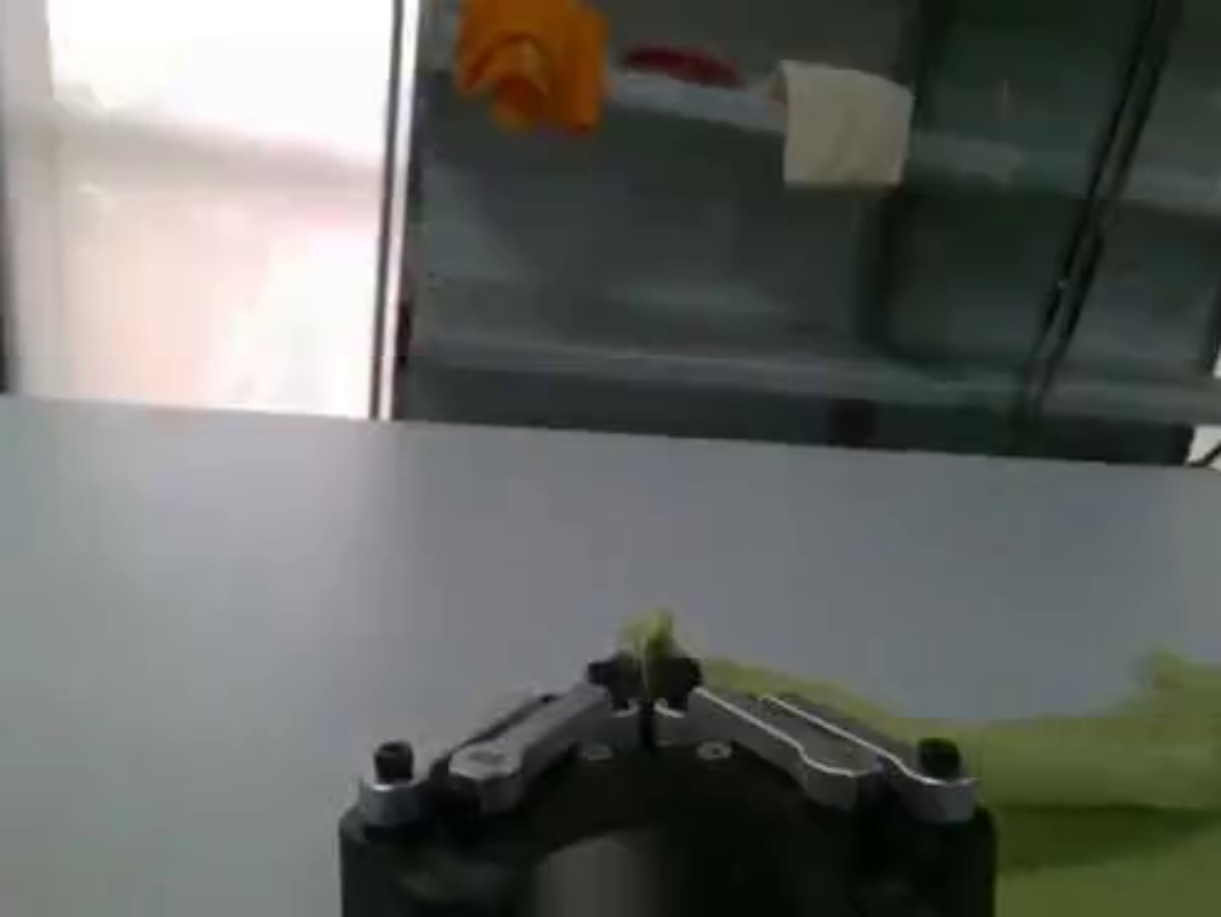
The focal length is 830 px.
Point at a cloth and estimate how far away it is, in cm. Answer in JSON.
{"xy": [529, 46], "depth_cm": 99.2}
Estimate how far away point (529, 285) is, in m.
1.486
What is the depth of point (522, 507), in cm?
46.6
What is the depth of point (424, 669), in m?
0.311
